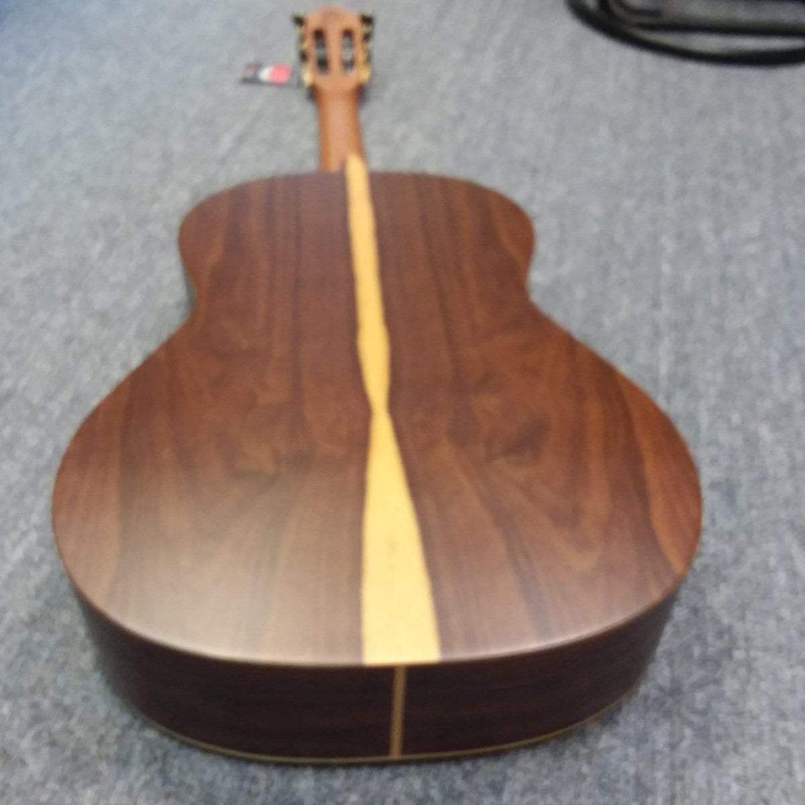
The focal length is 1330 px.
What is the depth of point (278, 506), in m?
0.90
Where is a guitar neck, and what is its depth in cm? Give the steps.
Pixel: (335, 77)
Edge pixels: (333, 7), (341, 169)
Size in pixels = sqrt((341 - 333)^2 + (169 - 7)^2) = 162 px
Physical size ≈ 19.2 cm
Depth = focal length * physical size / size in pixels = 1330 * 19.2 / 162 = 157.6 cm
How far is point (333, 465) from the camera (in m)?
0.92
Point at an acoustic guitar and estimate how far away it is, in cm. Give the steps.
Pixel: (369, 475)
Edge pixels: (301, 19), (436, 752)
Size in pixels = sqrt((436 - 301)^2 + (752 - 19)^2) = 745 px
Physical size ≈ 51.3 cm
Depth = focal length * physical size / size in pixels = 1330 * 51.3 / 745 = 91.6 cm
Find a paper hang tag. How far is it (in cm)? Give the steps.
Pixel: (270, 74)
Edge pixels: (243, 72), (298, 77)
Size in pixels = sqrt((298 - 243)^2 + (77 - 72)^2) = 55 px
Physical size ≈ 7.4 cm
Depth = focal length * physical size / size in pixels = 1330 * 7.4 / 55 = 178.9 cm
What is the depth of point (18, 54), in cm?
180.6
